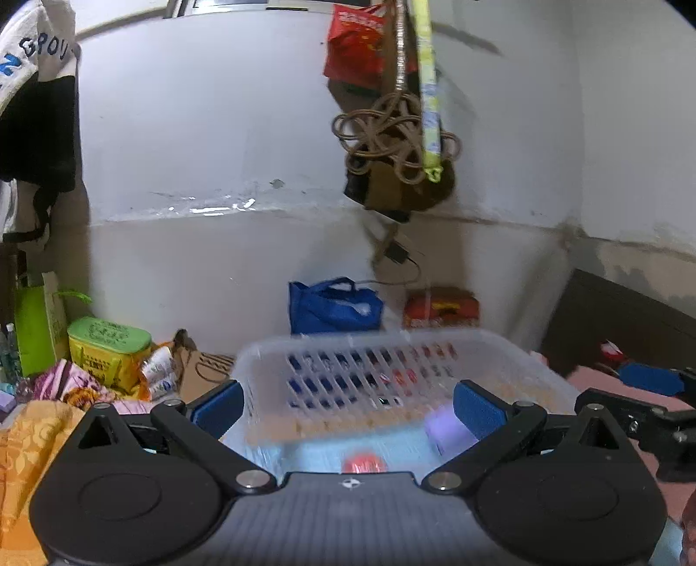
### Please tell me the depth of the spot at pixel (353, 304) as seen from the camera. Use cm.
Close to 89.6 centimeters.

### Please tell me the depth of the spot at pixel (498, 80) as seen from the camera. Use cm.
Close to 83.8 centimeters.

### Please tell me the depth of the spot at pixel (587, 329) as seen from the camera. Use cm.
Close to 95.5 centimeters.

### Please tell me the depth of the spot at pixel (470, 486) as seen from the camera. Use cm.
Close to 5.6 centimeters.

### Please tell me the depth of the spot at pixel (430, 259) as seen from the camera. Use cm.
Close to 99.9 centimeters.

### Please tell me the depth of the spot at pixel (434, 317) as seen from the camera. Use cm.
Close to 101.6 centimeters.

